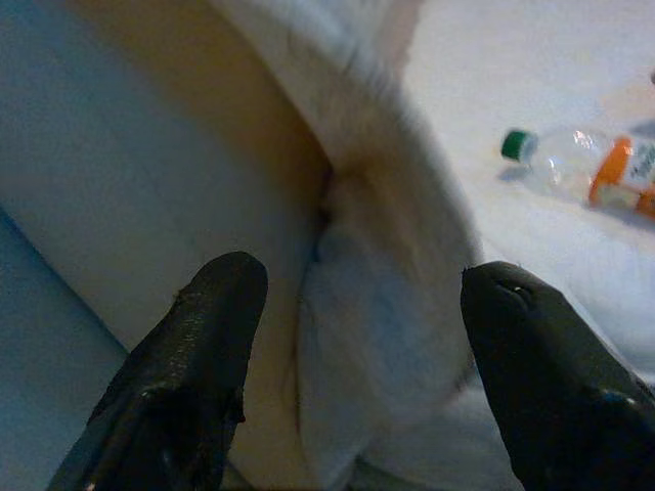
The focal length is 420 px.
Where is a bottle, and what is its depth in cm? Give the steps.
Position in the image: (588, 174)
Opposite edges: (574, 201), (588, 129)
Size in the image = sqrt((588 - 574)**2 + (201 - 129)**2) = 73 px
Physical size ~ 6.9 cm
Depth = focal length * physical size / size in the image = 420 * 6.9 / 73 = 39.7 cm
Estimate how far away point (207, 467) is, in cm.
6.7
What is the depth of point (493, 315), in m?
0.084
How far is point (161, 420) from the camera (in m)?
0.058
